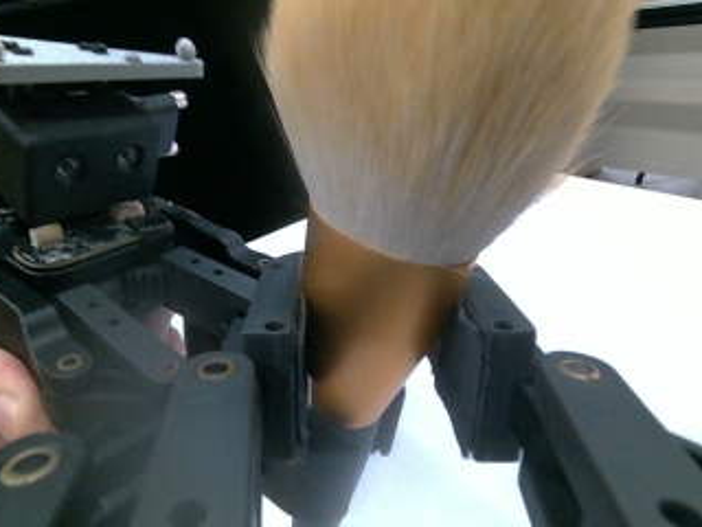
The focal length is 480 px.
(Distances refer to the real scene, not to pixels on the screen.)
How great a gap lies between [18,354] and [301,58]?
0.108m

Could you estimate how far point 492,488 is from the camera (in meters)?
0.224

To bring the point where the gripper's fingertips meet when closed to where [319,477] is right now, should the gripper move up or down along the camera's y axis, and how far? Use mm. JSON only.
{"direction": "down", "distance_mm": 46}

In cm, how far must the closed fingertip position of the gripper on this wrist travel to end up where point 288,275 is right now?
2.3

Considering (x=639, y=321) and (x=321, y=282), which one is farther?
(x=639, y=321)

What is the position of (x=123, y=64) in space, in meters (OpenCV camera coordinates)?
(-0.065, -0.057, 0.133)

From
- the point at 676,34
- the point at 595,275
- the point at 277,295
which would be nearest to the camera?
the point at 277,295

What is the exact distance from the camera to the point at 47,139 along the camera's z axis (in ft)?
0.404

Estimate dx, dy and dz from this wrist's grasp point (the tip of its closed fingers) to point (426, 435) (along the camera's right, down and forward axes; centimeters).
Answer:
(3.7, 8.6, 14.4)

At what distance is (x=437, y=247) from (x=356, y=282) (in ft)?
0.048

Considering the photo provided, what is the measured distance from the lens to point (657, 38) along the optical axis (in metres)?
1.296

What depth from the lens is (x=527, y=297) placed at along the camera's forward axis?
345 mm

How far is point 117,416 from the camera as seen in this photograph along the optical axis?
0.104 metres

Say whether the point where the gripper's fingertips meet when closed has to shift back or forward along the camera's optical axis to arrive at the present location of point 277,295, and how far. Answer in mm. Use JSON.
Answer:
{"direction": "back", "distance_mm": 25}

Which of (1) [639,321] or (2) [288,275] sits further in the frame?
(1) [639,321]

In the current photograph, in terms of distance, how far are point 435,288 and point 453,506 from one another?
0.180m

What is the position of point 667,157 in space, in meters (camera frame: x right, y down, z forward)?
(0.923, -0.311, 1.430)

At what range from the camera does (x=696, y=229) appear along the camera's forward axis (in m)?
0.382

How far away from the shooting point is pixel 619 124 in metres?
1.492

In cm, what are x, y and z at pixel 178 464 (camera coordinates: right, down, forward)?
(-1.9, 2.2, 5.0)

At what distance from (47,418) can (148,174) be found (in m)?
0.083

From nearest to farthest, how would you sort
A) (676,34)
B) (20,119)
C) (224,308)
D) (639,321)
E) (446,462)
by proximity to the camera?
(20,119), (224,308), (446,462), (639,321), (676,34)

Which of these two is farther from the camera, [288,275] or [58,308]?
[58,308]

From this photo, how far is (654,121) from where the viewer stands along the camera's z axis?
1410 mm

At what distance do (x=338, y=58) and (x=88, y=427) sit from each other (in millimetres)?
96

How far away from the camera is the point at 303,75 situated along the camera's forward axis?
0.064 meters

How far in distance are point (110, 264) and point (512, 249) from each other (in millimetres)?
336
